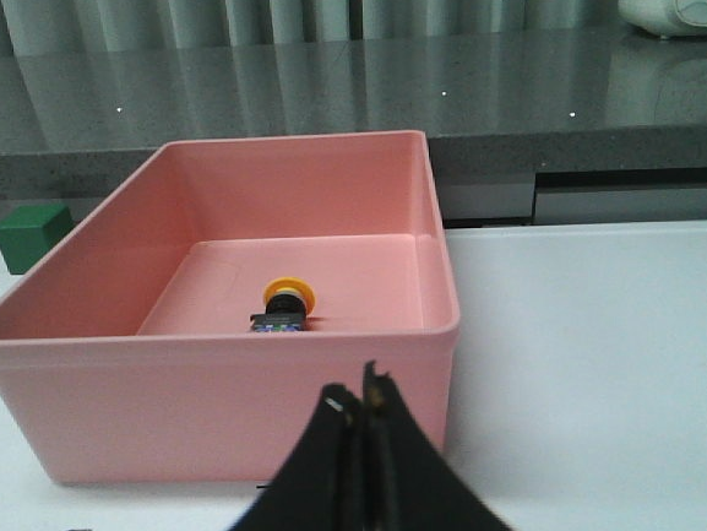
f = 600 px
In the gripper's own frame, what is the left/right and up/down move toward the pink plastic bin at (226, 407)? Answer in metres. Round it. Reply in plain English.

The sideways and vertical offset from the gripper's axis to the pink plastic bin at (226, 407) is 0.07 metres left and 0.10 metres down.

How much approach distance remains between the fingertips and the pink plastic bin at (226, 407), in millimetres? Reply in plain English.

Measured along the approach axis, the fingertips are short of the pink plastic bin at (226, 407) by 161 millimetres.

